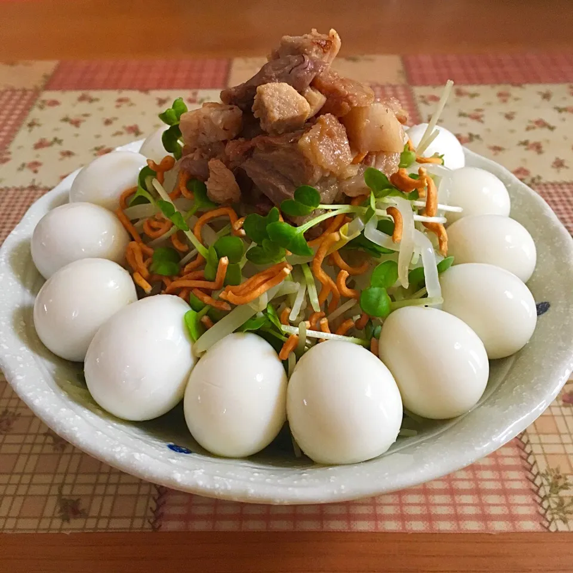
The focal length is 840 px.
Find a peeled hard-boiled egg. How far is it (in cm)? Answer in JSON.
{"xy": [342, 404], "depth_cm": 31.3}
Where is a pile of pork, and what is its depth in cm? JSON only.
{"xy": [292, 129], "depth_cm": 34.7}
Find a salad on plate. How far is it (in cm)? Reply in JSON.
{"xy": [289, 269], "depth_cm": 34.5}
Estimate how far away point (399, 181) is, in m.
0.36
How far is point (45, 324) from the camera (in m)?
0.35
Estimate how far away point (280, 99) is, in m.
0.34
